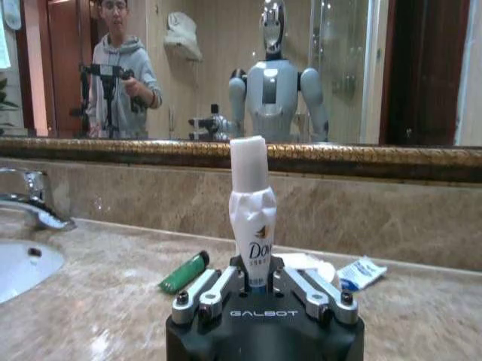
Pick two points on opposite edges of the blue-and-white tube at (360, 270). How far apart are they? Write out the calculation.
True span ≈ 5.2 cm
Opposite edges: (355, 260), (369, 285)
Span in the image = √((369 - 355)² + (285 - 260)²) = 29 px
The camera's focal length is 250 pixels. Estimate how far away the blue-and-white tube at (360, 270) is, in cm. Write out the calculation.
Depth = focal length · true span / span in the image = 250 · 5.2 / 29 = 44.8 cm
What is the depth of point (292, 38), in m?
2.089
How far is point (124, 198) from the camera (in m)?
0.669
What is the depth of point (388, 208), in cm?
48.7
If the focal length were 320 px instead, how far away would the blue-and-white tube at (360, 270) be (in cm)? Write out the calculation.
Depth = focal length · true span / span in the image = 320 · 5.2 / 29 = 57.4 cm
